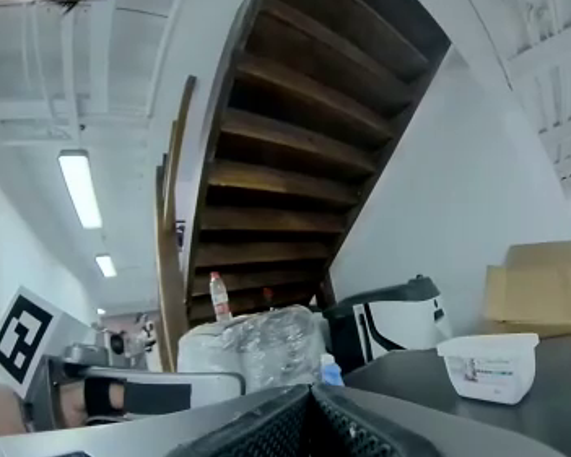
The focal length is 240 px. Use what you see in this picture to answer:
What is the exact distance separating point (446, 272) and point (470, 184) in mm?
582

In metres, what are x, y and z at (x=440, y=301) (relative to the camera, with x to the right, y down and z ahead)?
(0.887, 0.404, 1.200)

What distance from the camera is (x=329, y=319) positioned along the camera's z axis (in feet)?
4.677

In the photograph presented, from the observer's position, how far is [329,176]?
170.3 cm

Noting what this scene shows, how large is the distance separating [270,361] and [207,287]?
0.972 m

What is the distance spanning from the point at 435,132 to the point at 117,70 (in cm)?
201.6

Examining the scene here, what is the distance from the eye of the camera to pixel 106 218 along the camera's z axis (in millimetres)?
2580

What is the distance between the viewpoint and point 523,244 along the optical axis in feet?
3.311

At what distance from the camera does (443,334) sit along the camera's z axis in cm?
111.1

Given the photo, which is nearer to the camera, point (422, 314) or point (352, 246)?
point (422, 314)

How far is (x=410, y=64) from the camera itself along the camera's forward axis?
4.403ft

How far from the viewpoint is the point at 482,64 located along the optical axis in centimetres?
121.2

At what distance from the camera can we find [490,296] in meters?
0.705

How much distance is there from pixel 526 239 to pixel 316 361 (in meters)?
1.355

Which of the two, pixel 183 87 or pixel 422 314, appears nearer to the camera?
pixel 422 314

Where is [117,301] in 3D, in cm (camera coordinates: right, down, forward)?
(-324.5, 130.0, 412.9)

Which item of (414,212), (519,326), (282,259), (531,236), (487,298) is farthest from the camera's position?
(282,259)

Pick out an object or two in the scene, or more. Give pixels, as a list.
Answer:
- brown cardboard box [558,291]
